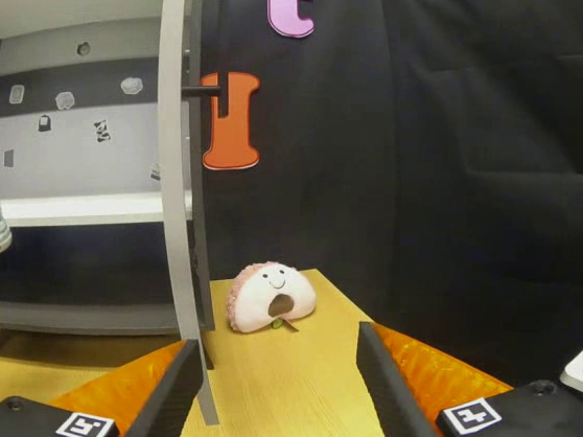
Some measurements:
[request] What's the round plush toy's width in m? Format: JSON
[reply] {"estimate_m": 0.189}
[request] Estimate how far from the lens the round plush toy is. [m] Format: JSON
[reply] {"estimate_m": 0.685}
